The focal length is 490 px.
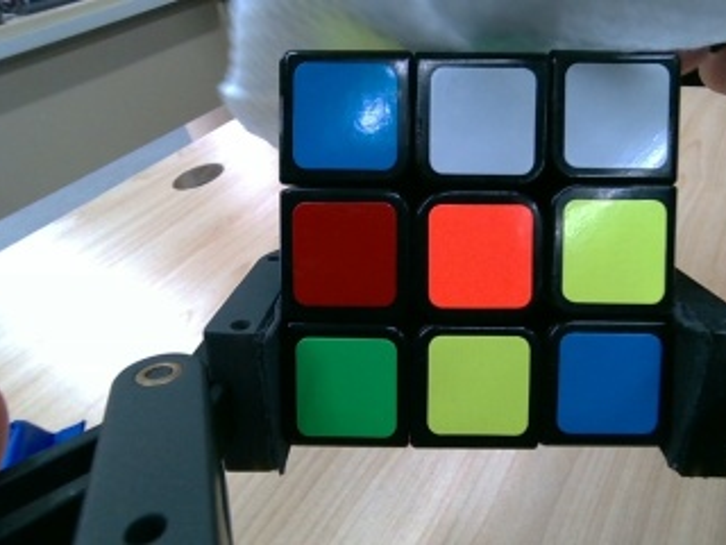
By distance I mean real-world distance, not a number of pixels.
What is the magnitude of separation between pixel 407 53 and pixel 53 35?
1639 millimetres

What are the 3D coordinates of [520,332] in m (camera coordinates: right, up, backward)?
(0.025, -0.010, -0.077)

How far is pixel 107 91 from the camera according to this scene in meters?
1.51

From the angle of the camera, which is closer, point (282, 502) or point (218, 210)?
point (282, 502)

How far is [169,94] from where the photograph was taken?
5.453ft

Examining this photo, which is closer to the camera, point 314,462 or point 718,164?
point 314,462

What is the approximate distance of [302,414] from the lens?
0.08 metres

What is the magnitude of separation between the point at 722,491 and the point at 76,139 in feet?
5.53

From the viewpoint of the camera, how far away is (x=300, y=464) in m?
0.21

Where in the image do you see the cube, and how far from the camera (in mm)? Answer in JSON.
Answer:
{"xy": [479, 244], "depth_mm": 78}

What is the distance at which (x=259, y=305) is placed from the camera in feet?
0.27

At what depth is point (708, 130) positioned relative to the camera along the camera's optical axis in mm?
334

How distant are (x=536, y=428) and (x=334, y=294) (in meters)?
0.04

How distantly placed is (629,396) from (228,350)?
6.3cm

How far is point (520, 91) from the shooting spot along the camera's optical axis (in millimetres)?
75

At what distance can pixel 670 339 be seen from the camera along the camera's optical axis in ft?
0.24

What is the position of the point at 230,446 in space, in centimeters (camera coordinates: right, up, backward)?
(-2.0, -2.7, -7.8)

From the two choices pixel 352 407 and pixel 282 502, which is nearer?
pixel 352 407
